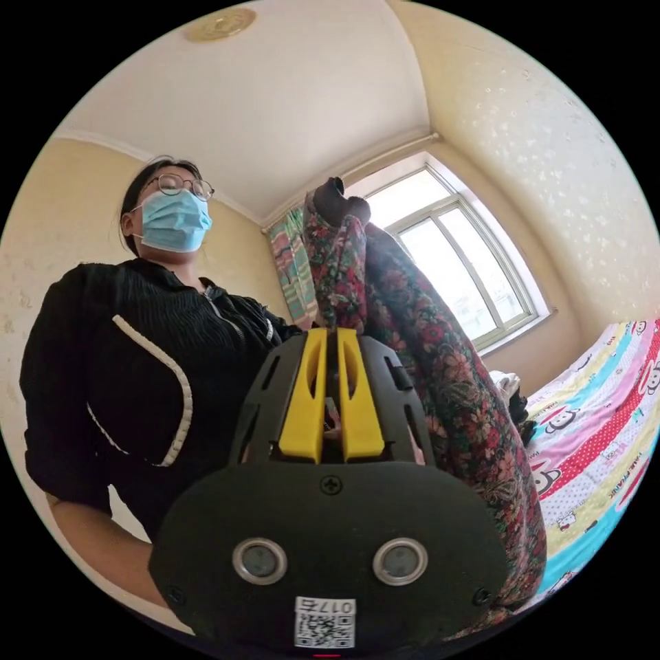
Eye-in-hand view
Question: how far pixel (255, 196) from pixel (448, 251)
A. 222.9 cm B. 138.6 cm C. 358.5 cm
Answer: A

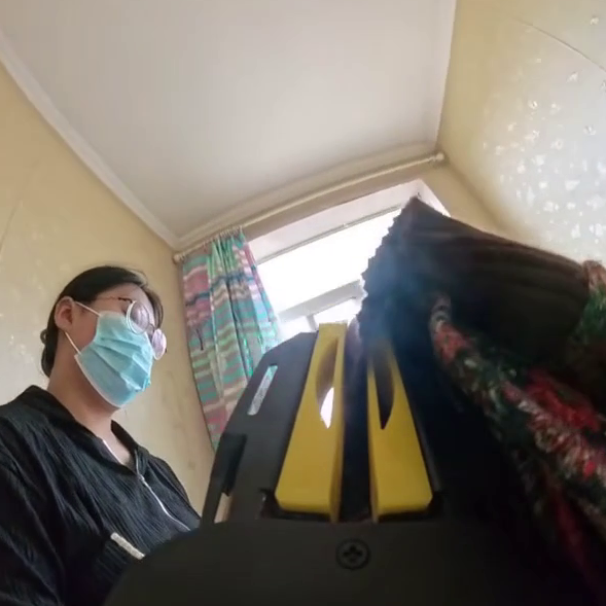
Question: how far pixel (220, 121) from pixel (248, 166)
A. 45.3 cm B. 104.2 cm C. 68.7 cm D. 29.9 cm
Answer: A

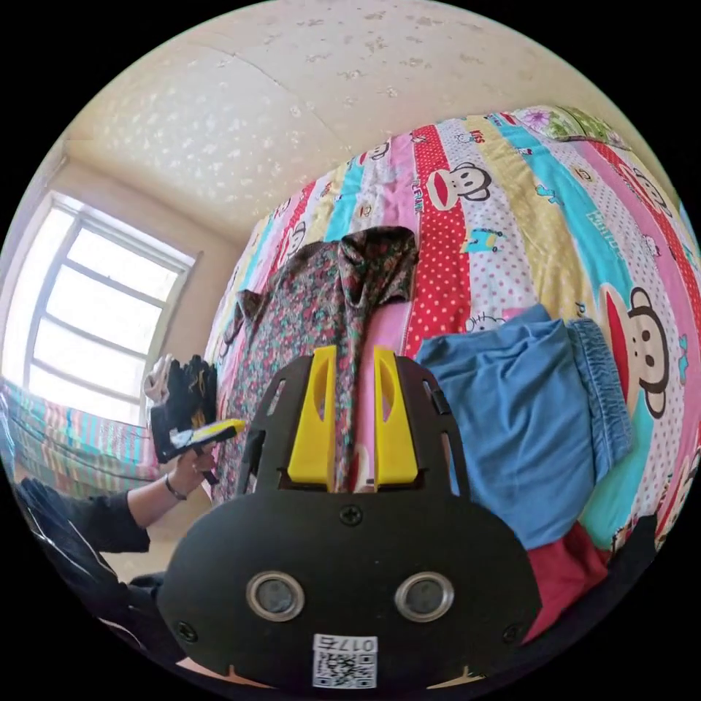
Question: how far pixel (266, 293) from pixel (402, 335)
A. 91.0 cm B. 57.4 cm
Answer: B

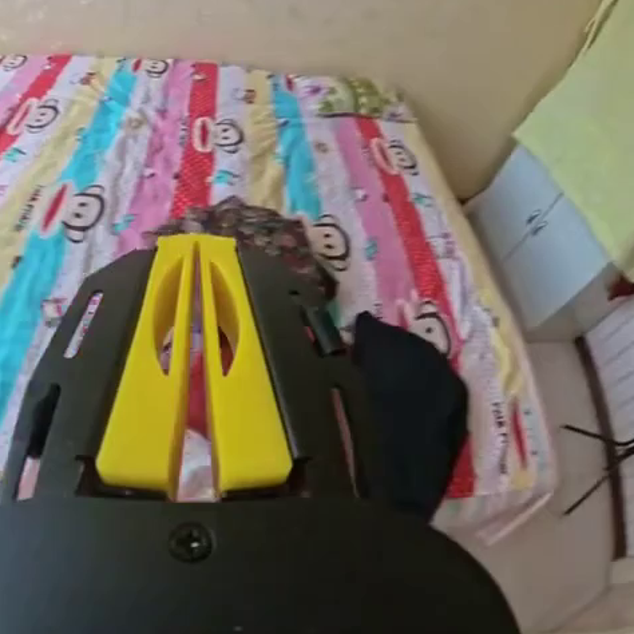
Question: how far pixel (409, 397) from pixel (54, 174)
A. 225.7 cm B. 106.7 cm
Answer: B

